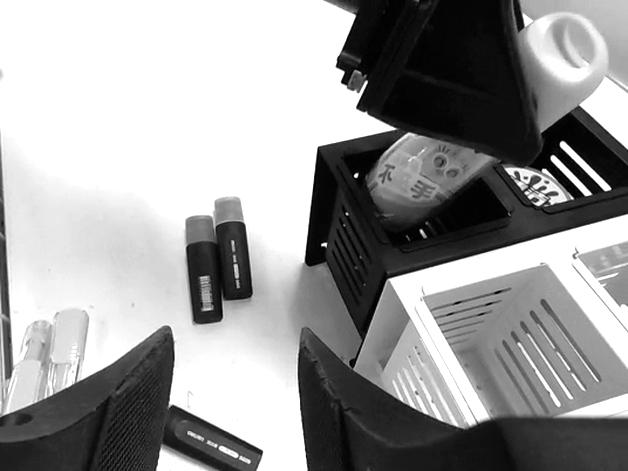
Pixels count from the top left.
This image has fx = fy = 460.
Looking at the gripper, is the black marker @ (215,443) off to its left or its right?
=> left
